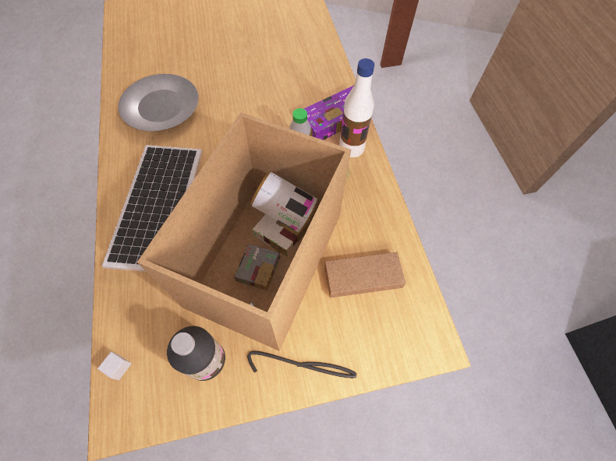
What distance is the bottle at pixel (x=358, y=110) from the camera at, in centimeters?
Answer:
about 75 centimeters
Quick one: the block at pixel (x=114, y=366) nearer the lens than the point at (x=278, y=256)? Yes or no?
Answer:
yes
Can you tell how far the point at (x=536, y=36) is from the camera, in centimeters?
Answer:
about 164 centimeters
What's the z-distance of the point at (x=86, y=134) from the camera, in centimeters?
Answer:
about 207 centimeters
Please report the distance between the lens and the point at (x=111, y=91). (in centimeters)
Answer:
about 97 centimeters
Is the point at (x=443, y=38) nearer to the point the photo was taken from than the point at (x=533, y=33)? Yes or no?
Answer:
no
